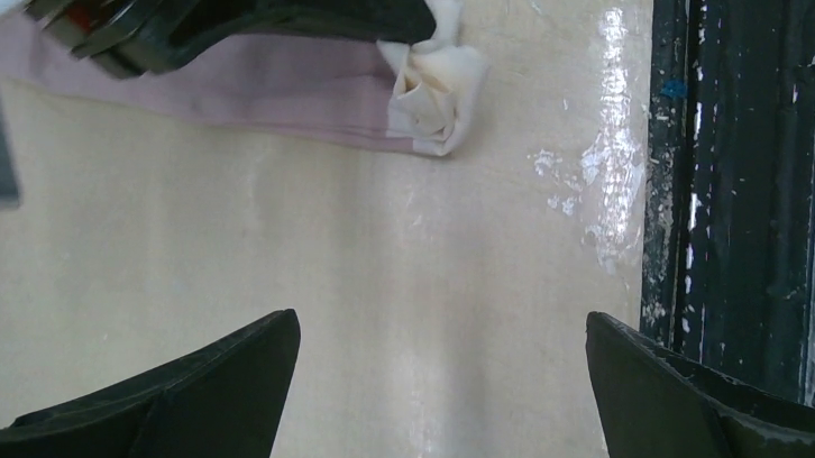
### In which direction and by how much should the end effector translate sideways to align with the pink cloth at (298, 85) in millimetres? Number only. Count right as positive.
-76

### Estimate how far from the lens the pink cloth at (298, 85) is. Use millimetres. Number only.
243

